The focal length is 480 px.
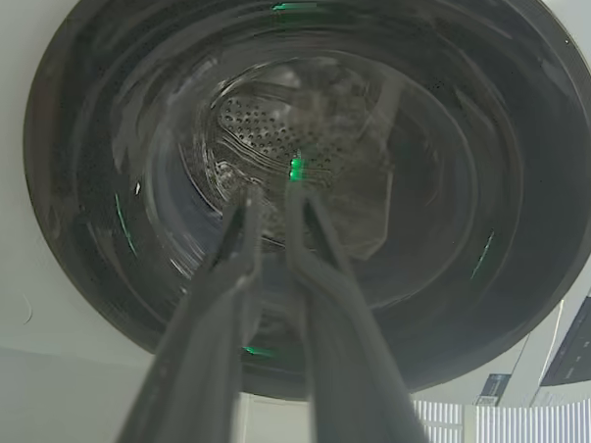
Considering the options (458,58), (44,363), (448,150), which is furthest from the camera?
(44,363)

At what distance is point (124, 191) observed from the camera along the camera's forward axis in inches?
17.68

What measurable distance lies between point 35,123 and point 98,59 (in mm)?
87

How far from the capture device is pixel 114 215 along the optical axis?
458mm

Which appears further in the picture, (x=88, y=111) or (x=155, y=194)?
(x=155, y=194)

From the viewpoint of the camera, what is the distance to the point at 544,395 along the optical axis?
0.68 metres

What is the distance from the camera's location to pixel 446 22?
32.0cm

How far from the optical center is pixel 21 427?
0.85 m

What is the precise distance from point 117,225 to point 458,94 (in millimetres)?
331

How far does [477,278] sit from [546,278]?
0.06m

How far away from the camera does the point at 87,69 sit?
362 mm

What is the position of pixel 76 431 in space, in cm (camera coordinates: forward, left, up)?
(104.3, 46.1, -44.3)

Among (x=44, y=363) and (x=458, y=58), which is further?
(x=44, y=363)

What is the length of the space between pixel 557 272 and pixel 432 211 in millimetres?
119

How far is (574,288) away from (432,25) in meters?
0.35

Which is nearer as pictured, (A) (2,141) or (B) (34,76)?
(B) (34,76)

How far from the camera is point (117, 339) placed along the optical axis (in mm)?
639

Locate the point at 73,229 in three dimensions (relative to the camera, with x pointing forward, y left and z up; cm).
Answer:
(46.0, 21.3, -0.8)

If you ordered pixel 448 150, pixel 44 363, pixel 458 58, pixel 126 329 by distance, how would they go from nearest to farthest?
pixel 458 58 → pixel 448 150 → pixel 126 329 → pixel 44 363

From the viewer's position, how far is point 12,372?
80.3 centimetres

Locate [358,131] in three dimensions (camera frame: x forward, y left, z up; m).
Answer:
(0.450, -0.059, 0.085)

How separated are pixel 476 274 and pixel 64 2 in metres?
0.43

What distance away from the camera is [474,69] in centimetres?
34.4
